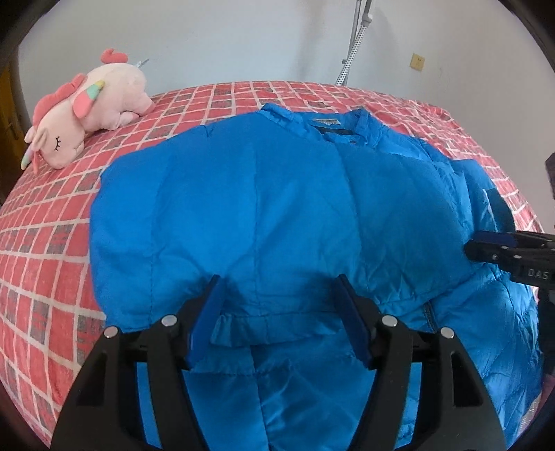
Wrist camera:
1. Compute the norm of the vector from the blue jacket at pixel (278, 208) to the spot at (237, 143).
~0.08 meters.
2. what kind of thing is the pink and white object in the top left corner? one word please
plushie
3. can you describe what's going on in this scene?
a blue garment is laid out and partly folded on a bed with a red and white checked cover. black gripper fingers reach in from the bottom edge, and another black device is at the right edge by the fabric. a soft toy sits at the back left, in front of a plain pale wall.
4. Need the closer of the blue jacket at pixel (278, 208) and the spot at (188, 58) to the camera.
The blue jacket at pixel (278, 208).
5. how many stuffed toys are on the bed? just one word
one
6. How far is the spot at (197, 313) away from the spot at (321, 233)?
~0.08 meters.
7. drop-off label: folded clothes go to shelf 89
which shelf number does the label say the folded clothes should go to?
shelf 89
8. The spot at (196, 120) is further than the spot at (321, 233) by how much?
~0.17 meters.
